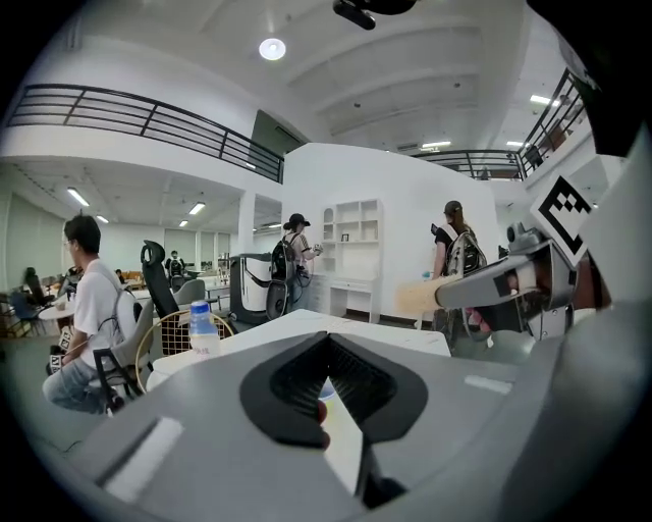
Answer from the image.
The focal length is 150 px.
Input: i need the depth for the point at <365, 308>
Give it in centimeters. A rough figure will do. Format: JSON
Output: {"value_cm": 245}
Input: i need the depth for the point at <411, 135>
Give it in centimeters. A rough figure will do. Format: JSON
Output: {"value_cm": 483}
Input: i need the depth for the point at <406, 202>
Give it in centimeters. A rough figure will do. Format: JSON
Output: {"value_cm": 205}
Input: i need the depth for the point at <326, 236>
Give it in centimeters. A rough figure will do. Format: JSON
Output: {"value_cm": 264}
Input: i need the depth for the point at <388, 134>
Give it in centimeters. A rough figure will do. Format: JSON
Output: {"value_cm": 505}
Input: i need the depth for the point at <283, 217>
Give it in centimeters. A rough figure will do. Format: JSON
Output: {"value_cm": 340}
